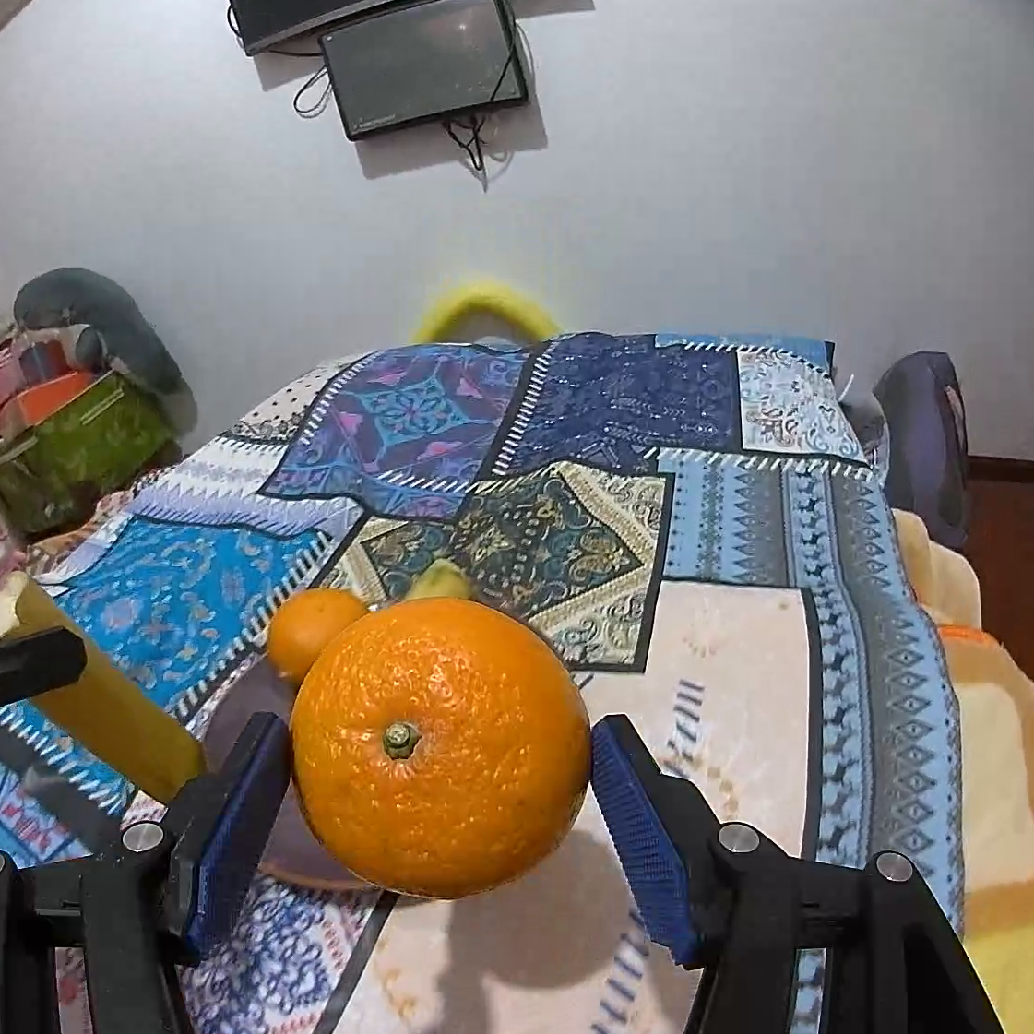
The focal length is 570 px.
true width of the large orange at (x=439, y=725): 57 mm
spatial distance the large orange at (x=439, y=725) to the smaller orange at (x=321, y=612): 218 mm
